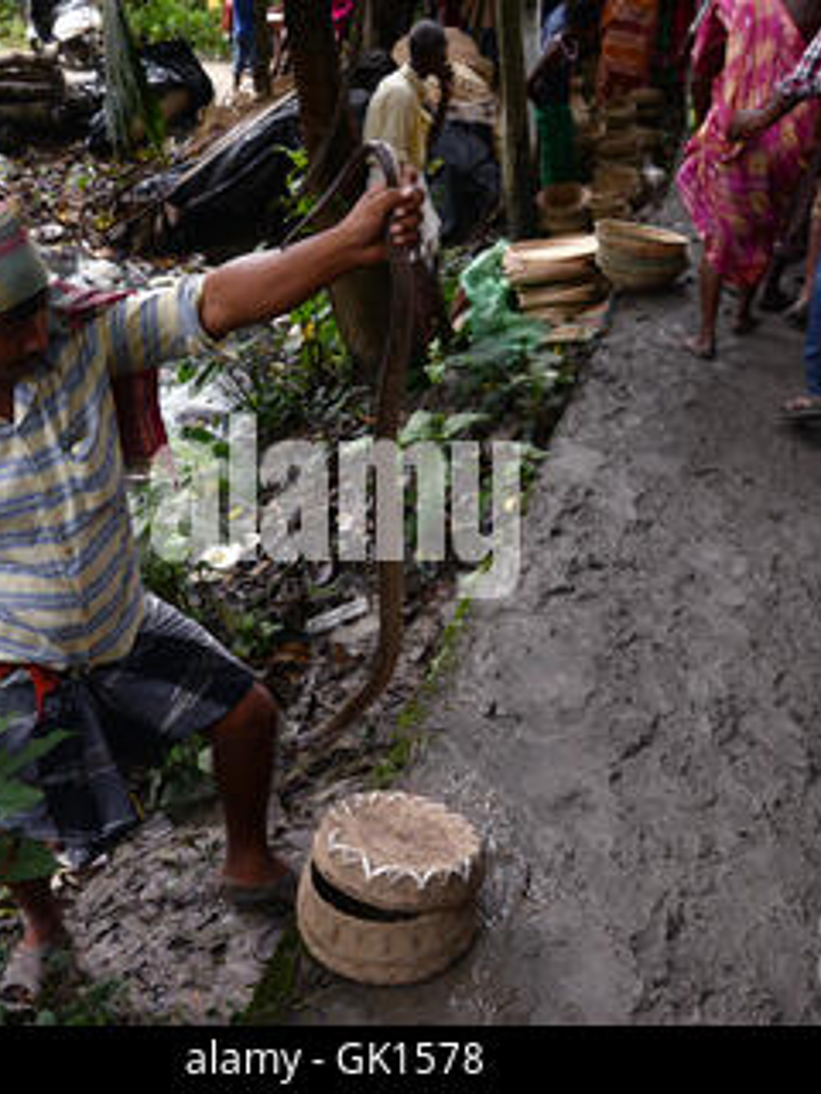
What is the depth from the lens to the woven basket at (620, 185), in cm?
690.6
